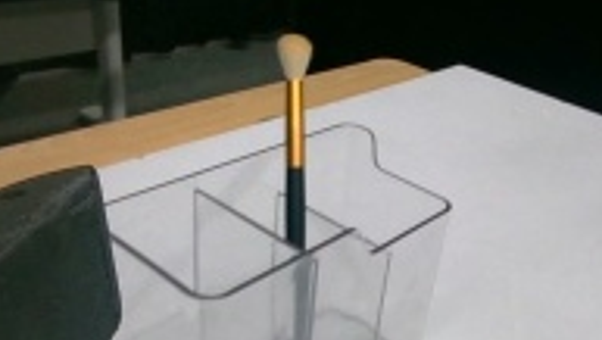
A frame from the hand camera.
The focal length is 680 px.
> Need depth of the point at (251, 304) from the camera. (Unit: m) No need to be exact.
~0.2 m
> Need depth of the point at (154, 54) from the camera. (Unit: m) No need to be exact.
~2.7 m
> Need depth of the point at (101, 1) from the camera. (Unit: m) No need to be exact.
~1.8 m
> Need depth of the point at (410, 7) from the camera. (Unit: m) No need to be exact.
~1.4 m
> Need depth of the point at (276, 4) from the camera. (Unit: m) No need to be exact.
~2.9 m
